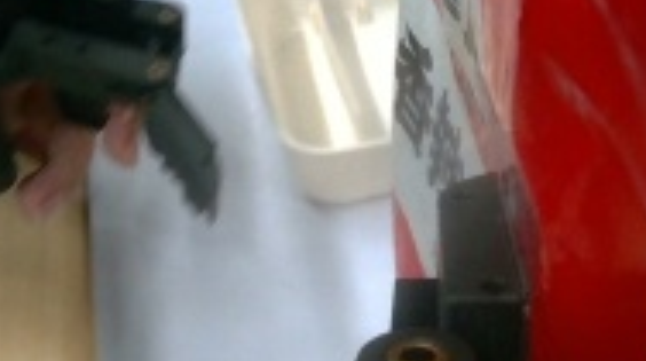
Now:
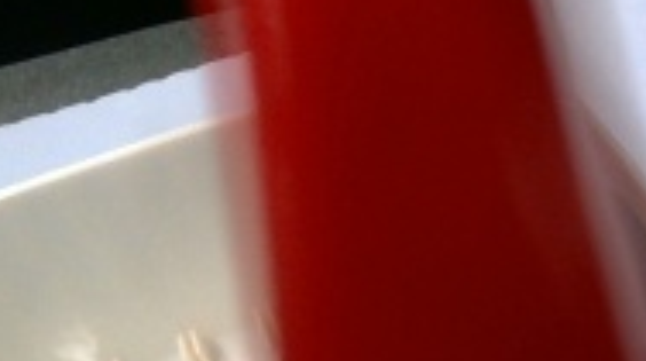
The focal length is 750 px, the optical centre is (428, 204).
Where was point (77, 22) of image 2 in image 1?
out of view
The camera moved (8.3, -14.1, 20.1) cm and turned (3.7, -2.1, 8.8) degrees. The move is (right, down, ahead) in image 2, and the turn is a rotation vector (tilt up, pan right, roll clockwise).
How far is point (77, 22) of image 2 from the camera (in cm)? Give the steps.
In image 1: out of view, so can't triangulate
Estimated depth ≈ 115.4 cm
